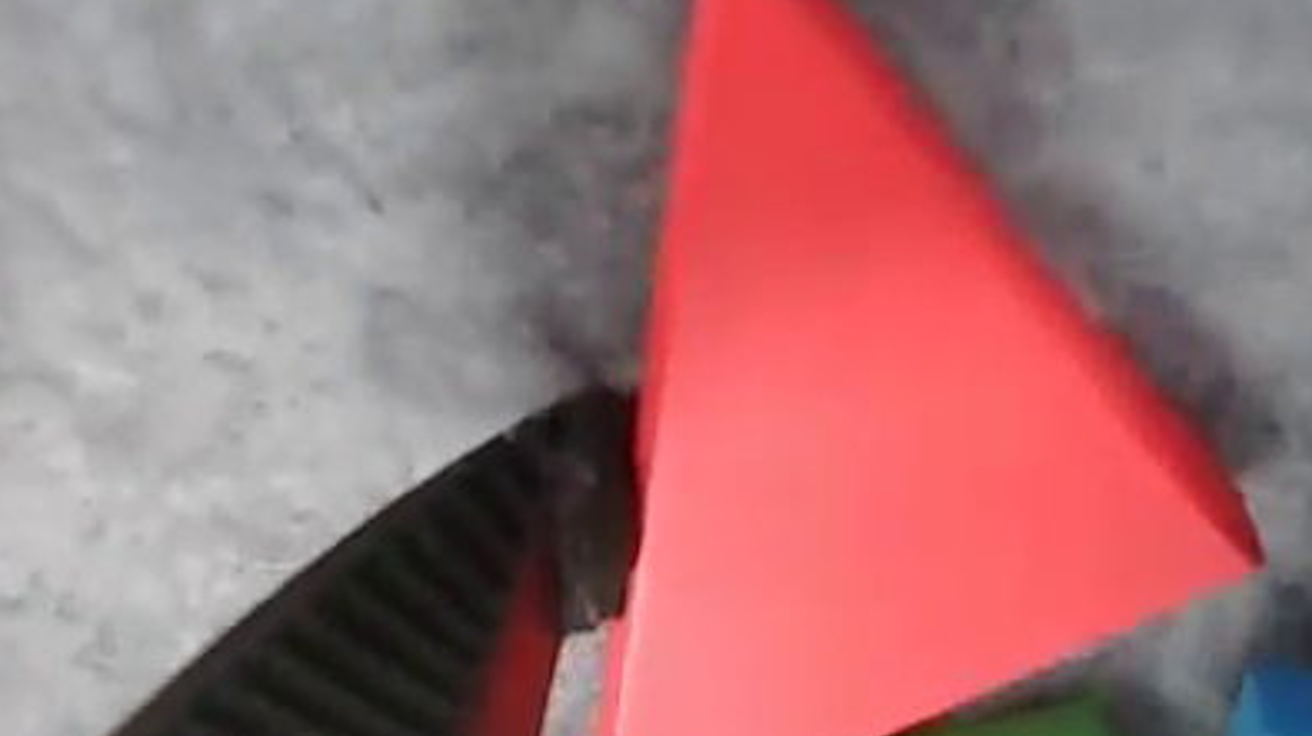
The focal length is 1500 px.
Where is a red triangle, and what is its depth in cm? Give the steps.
Location: (860, 368)
Endpoints: (645, 362), (1194, 430)
Apparent span = sqrt((1194 - 645)^2 + (430 - 362)^2) = 553 px
Actual span: about 4.3 cm
Depth = focal length * actual span / apparent span = 1500 * 4.3 / 553 = 11.7 cm
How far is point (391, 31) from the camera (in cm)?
9.6
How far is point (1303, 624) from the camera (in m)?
0.132
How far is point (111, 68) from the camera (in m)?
0.098
